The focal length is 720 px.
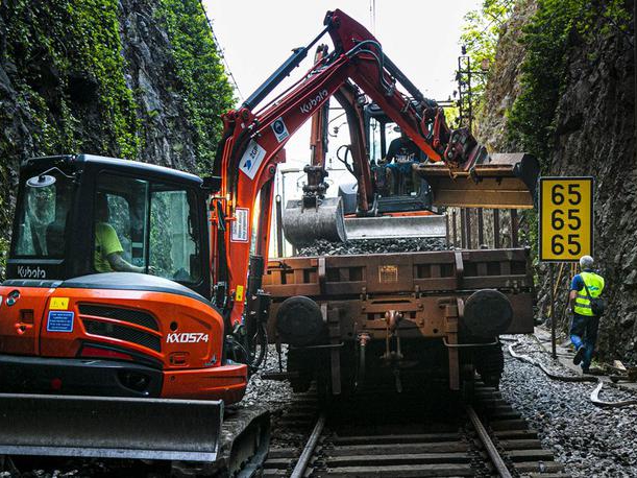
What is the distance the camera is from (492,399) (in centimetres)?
921

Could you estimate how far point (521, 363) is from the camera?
12948 millimetres

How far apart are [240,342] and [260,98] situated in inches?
112

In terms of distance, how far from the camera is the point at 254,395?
34.0 ft

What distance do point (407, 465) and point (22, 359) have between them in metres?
3.46

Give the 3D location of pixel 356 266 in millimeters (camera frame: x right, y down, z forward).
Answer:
(426, 313, 8177)

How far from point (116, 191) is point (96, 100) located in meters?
8.73

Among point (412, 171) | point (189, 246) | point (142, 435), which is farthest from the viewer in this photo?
point (412, 171)

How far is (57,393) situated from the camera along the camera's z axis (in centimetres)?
498

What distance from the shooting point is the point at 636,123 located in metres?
9.98

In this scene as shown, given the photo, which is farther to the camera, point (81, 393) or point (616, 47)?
point (616, 47)

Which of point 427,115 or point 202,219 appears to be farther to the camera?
point 427,115

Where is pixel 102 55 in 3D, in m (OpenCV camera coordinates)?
(-4.08, -3.46, 13.67)

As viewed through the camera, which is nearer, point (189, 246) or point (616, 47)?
point (189, 246)

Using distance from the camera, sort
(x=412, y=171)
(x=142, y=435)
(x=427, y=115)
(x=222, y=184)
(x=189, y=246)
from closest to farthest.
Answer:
(x=142, y=435)
(x=189, y=246)
(x=222, y=184)
(x=427, y=115)
(x=412, y=171)

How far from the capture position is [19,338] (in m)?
5.03

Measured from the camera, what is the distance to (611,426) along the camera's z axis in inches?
310

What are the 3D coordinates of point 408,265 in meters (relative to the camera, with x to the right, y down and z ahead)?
(1.00, 0.30, 8.06)

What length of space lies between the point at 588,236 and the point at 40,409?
30.8 ft

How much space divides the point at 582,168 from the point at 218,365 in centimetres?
1298

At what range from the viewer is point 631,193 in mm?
13205

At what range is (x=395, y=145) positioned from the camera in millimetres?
13224

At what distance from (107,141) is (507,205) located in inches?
308
